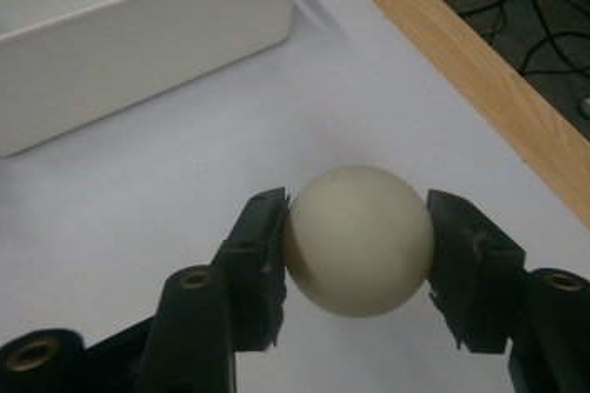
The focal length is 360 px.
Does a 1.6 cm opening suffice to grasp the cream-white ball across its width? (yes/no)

no

